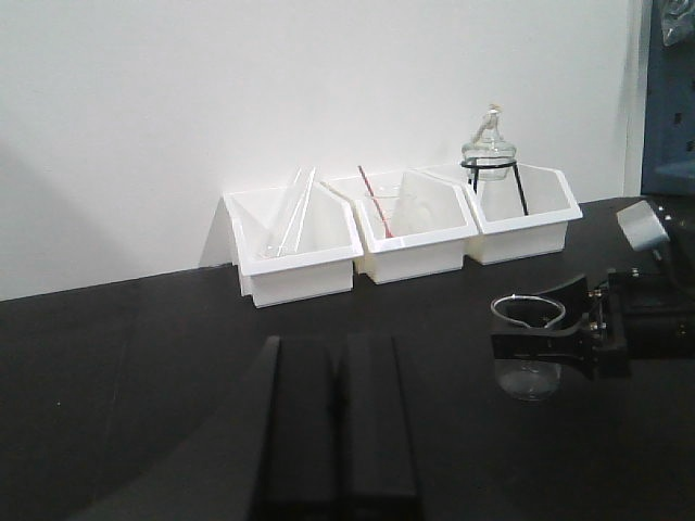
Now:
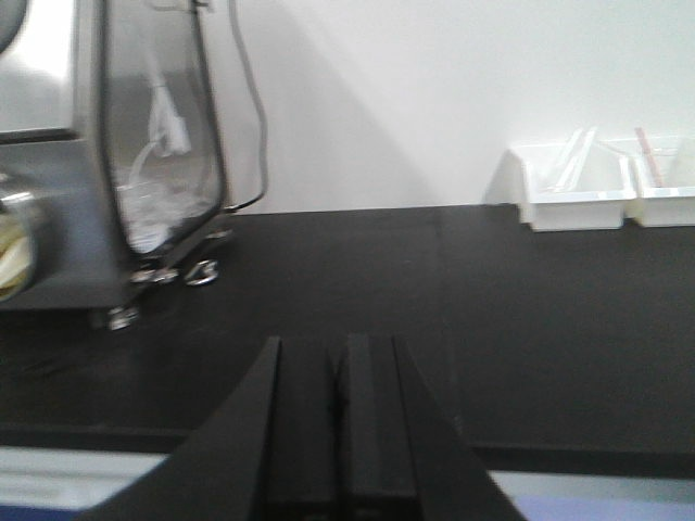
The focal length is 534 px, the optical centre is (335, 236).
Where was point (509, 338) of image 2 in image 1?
out of view
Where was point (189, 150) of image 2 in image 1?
out of view
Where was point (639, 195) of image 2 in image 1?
[366, 251]
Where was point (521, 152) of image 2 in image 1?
[237, 202]
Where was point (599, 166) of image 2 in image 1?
[323, 214]
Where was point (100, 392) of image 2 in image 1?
out of view
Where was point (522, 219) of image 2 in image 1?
[243, 291]
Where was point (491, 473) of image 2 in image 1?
out of view
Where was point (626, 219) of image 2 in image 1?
[358, 276]
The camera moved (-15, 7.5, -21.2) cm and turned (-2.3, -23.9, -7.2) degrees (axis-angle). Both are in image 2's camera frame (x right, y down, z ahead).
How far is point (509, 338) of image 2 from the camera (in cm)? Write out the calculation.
Match in image 1: out of view, so can't triangulate
Estimated depth ≈ 54.4 cm
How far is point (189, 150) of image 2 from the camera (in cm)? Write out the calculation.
Match in image 1: out of view, so can't triangulate
Estimated depth ≈ 88.9 cm
